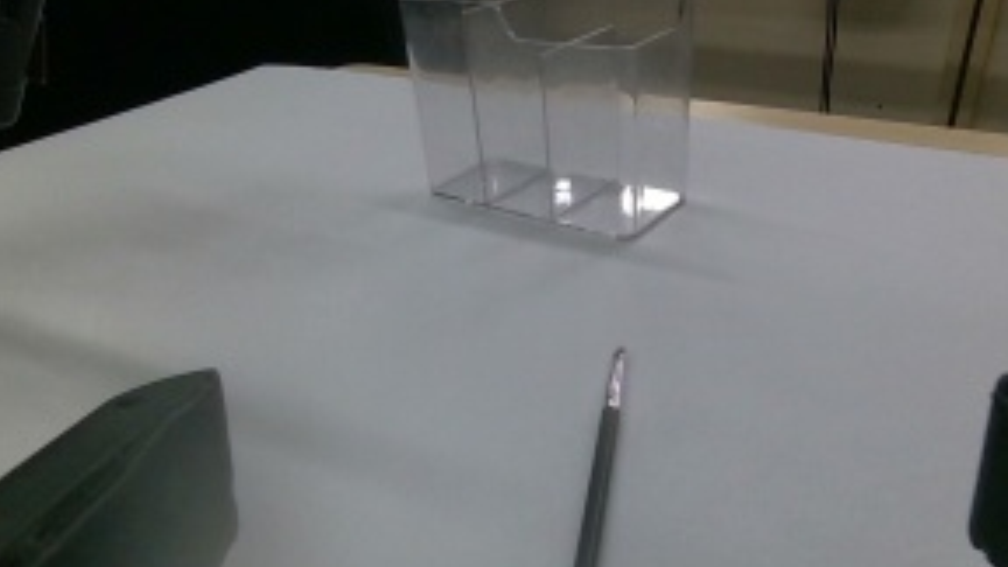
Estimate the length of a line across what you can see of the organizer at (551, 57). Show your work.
Physical span ≈ 13.1 cm
Edges: (417, 98), (686, 110)
Span in pixels = √((686 − 417)² + (110 − 98)²) = 269 px
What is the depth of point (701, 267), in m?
0.318
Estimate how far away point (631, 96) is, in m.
0.308
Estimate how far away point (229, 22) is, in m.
1.069
